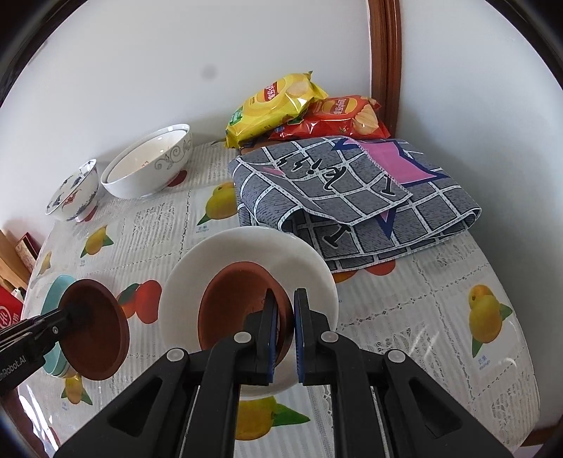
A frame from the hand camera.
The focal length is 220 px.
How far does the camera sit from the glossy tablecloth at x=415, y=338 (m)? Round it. About 0.15 m
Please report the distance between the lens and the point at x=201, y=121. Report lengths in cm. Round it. About 40 cm
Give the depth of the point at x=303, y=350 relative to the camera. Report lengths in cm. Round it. About 7 cm
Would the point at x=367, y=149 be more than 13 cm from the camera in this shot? Yep
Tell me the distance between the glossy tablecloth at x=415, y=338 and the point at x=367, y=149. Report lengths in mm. About 221 mm
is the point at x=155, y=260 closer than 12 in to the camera Yep
